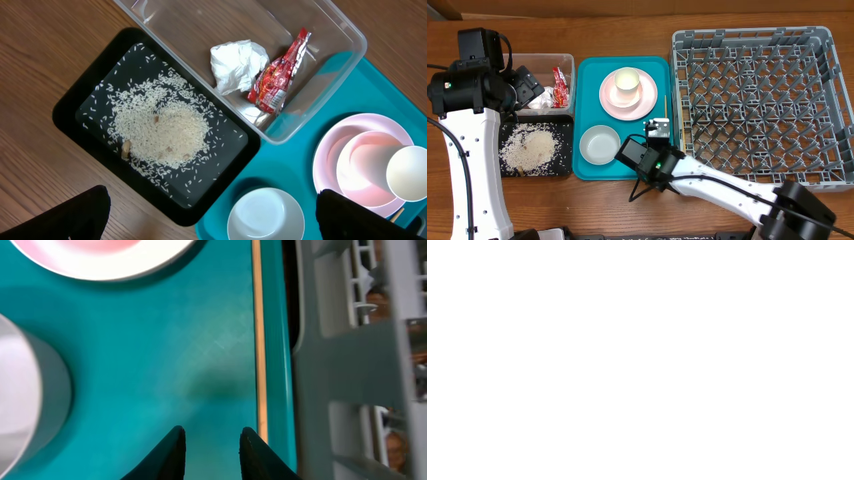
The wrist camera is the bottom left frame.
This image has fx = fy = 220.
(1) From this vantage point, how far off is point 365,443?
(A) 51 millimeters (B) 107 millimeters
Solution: B
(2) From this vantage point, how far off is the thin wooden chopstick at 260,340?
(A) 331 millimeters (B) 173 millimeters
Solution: B
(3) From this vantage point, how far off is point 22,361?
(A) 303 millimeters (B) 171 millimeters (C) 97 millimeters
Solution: B
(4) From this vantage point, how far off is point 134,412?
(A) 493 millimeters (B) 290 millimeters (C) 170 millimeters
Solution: C
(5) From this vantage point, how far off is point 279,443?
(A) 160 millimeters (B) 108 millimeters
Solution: A
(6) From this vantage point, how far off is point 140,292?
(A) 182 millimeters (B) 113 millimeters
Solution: A
